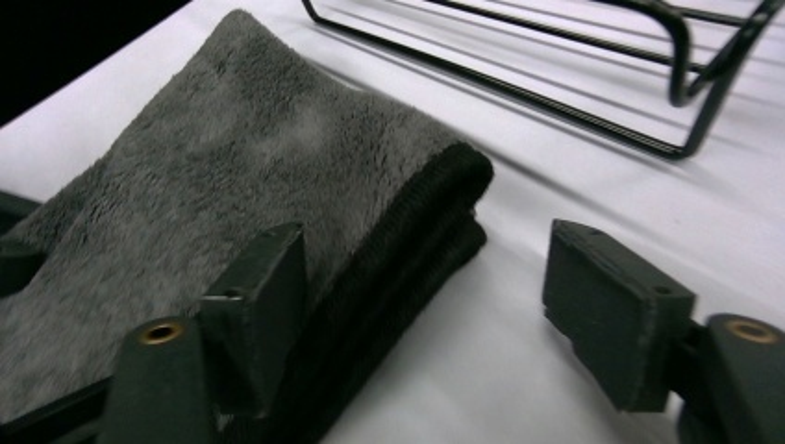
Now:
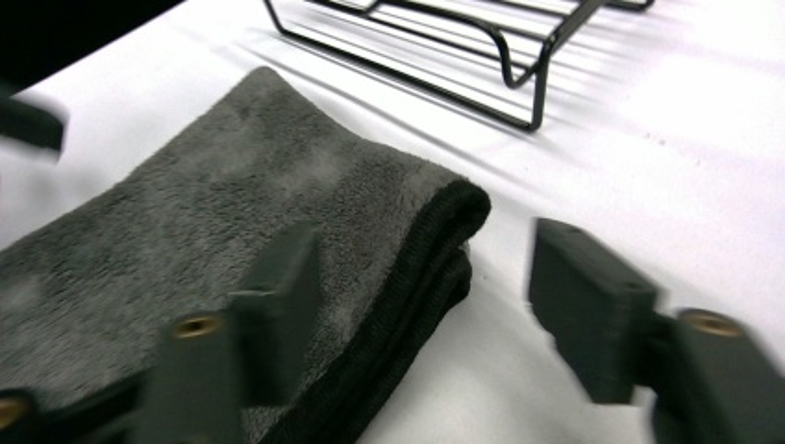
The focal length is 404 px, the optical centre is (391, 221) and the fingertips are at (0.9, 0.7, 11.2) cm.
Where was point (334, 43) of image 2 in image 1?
[384, 33]
